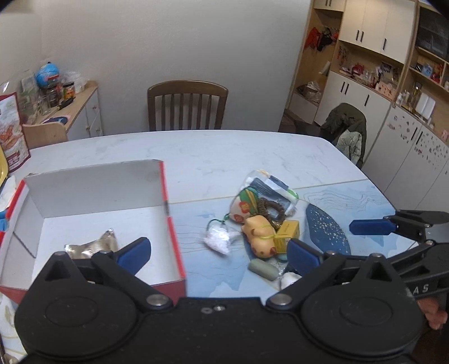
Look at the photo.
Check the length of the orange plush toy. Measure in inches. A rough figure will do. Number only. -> 3
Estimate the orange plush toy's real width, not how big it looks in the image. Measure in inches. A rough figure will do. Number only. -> 2
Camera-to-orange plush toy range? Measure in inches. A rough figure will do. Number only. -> 13
